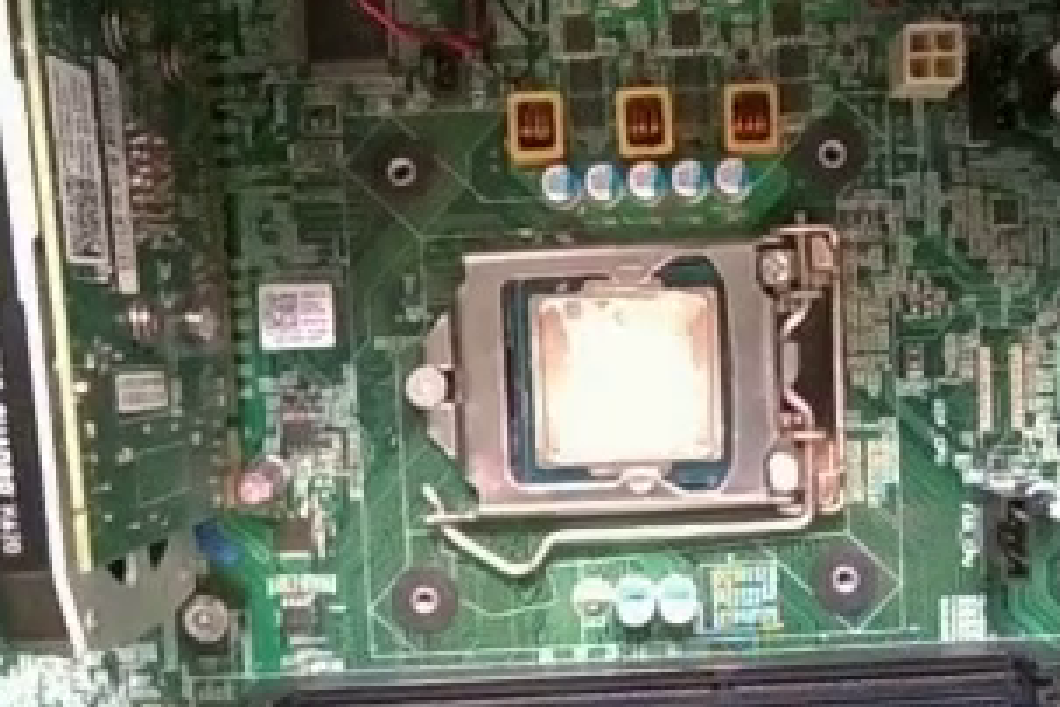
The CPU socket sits 24.0 cm from the camera.
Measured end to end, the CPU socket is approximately 7.4 cm.
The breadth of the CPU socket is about 5.1 cm.
